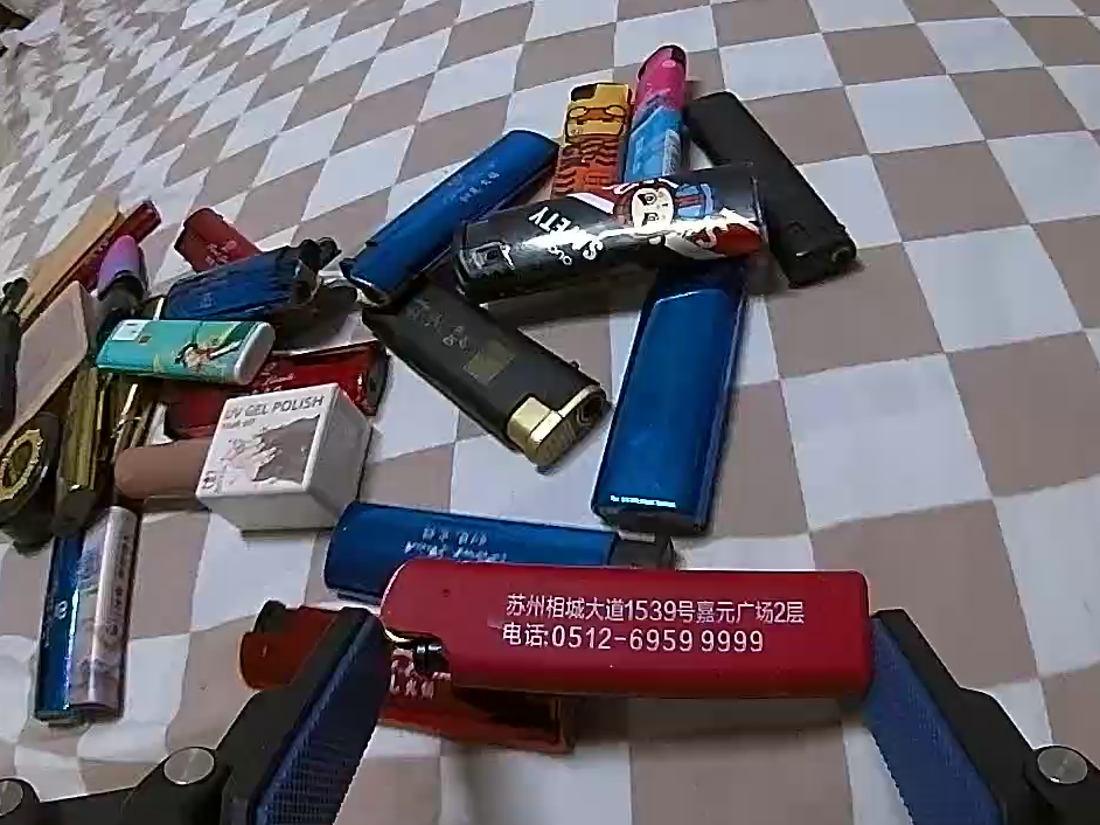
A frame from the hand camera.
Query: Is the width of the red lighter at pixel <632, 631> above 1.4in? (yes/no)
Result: No.
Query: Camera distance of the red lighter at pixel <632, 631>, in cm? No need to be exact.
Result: ~11cm.
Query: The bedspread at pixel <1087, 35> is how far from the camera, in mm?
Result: ~209mm.
